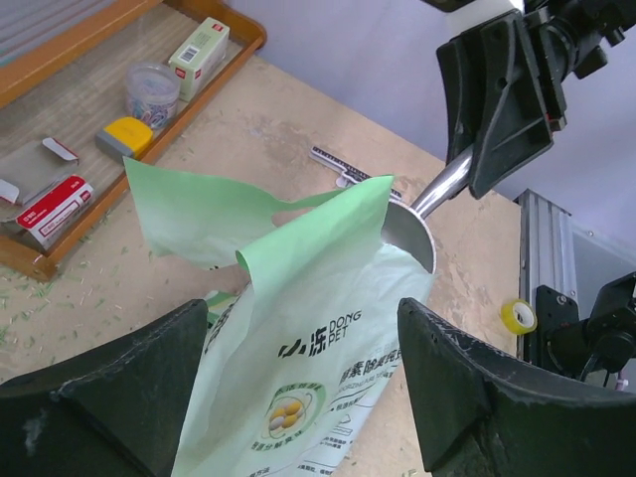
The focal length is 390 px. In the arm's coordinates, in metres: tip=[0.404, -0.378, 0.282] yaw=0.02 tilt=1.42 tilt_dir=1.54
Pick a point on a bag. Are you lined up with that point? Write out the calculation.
Bag: at (301, 357)
Going straight down, the gripper lands at: (285, 328)
Gap right in the image ≈ 0.014 m
Gap up in the image ≈ -0.005 m
Image right, in the arm's axes = (cos(yaw), sin(yaw)) = (cos(0.02), sin(0.02)) = (1.000, 0.020)
Image up, in the arm's axes = (-sin(yaw), cos(yaw)) = (-0.020, 1.000)
Move = gap right · image right + gap up · image up = 0.014 · (1.000, 0.020) + (-0.005) · (-0.020, 1.000) = (0.014, -0.005) m
Goal = tip + move = (0.404, -0.378) + (0.014, -0.005) = (0.418, -0.383) m
Length of the move = √(0.014² + (-0.005)²) = 0.015 m
Lined up (within 0.02 m)? 0.015 < 0.02, so yes
